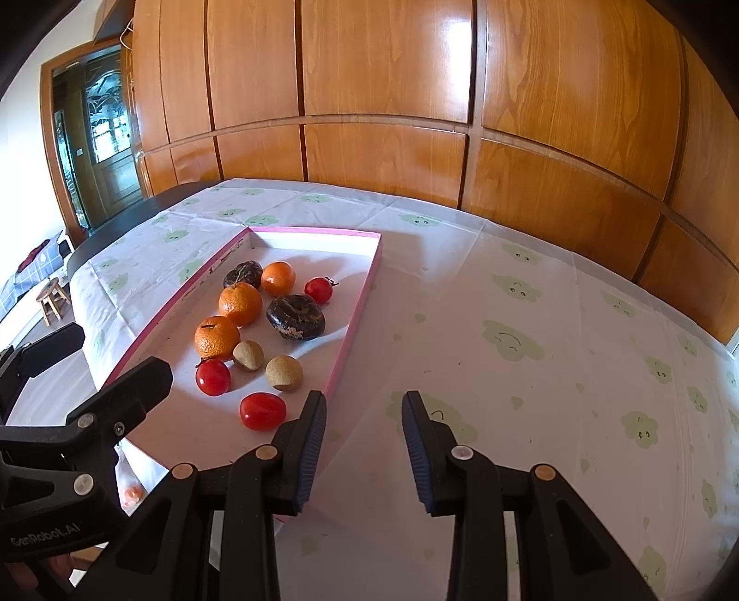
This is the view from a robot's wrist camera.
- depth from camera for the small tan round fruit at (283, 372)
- roughly 0.188 meters
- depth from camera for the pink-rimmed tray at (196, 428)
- roughly 0.172 meters
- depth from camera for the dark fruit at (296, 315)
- roughly 0.216 meters
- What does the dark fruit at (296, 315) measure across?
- roughly 0.046 meters
